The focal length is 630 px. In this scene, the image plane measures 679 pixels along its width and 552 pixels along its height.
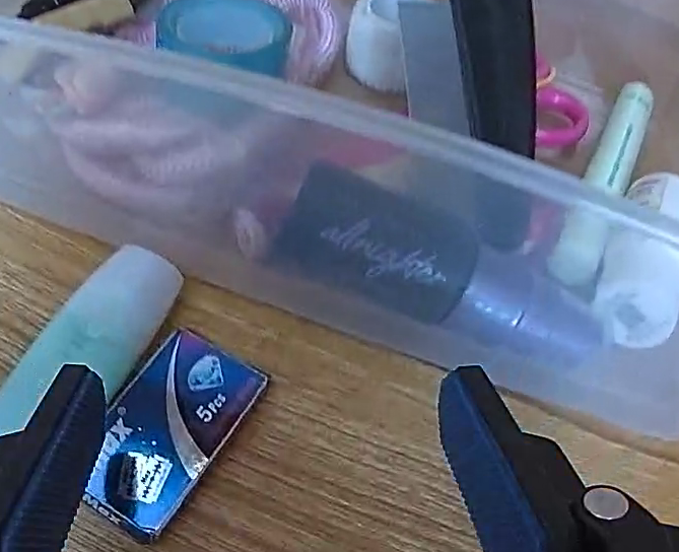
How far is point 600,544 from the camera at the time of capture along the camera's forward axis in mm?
72

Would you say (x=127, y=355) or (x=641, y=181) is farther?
(x=641, y=181)

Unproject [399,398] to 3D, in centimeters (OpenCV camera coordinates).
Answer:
(1.6, 3.1, 15.8)

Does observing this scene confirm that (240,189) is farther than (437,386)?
No

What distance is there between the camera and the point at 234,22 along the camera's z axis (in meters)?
0.169

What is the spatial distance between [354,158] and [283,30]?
7.4 cm

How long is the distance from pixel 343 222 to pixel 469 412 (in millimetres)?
47

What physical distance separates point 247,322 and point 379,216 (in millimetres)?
59

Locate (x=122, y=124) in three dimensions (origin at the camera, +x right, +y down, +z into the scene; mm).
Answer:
(-46, -32, 124)

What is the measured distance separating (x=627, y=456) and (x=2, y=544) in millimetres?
150

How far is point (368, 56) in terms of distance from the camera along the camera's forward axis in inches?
8.41

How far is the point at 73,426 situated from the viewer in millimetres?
93

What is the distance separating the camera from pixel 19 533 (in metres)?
0.069

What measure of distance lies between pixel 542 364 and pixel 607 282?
37 mm

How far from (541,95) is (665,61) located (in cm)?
6.1

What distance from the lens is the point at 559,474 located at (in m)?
0.086

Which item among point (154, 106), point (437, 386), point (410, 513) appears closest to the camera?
point (154, 106)

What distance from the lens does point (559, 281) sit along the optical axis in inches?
4.74

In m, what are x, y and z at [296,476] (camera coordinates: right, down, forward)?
(-0.009, 0.047, 0.142)

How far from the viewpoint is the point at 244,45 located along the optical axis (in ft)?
0.541

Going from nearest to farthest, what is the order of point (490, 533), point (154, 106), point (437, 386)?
point (490, 533) < point (154, 106) < point (437, 386)

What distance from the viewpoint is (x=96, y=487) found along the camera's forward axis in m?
0.127
